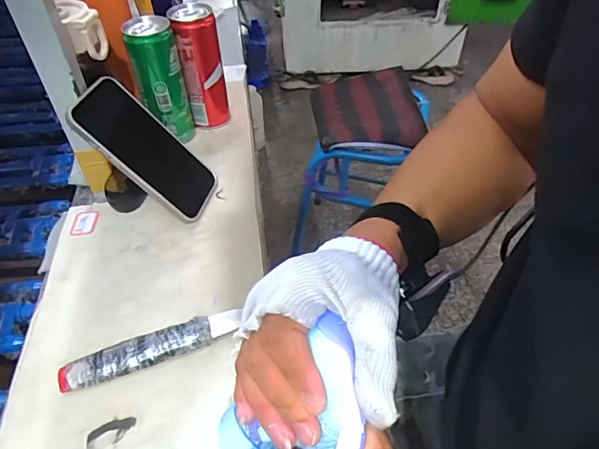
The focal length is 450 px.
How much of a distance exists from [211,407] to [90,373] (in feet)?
0.338

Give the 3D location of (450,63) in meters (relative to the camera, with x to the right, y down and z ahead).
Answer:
(0.658, -0.702, 2.020)

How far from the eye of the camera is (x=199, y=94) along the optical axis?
575mm

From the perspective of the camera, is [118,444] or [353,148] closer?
[118,444]

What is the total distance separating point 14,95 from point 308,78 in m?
1.371

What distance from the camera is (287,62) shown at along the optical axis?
1.927 m

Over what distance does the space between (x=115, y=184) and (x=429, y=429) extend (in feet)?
1.422

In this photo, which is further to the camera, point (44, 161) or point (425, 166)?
point (44, 161)

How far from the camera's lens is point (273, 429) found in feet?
0.808

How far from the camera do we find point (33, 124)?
0.755 metres

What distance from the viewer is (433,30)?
191.1 cm

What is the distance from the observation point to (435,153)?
0.389m

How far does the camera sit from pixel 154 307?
16.60 inches

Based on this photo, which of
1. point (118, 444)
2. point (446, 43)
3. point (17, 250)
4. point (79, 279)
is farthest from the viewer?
point (446, 43)

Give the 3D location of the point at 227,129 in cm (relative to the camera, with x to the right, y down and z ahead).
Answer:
(-9.9, -12.8, 61.3)

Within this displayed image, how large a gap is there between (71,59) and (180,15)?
0.527 ft

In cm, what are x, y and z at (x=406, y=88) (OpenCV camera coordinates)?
(24.5, -31.1, 105.5)

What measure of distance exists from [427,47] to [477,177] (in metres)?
1.774

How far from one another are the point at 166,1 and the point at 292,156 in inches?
45.54

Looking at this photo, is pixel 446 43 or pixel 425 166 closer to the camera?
pixel 425 166

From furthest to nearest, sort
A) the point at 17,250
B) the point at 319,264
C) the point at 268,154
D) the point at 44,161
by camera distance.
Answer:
the point at 268,154
the point at 44,161
the point at 17,250
the point at 319,264

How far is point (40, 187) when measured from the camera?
65.1cm

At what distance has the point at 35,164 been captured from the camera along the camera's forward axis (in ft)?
2.237
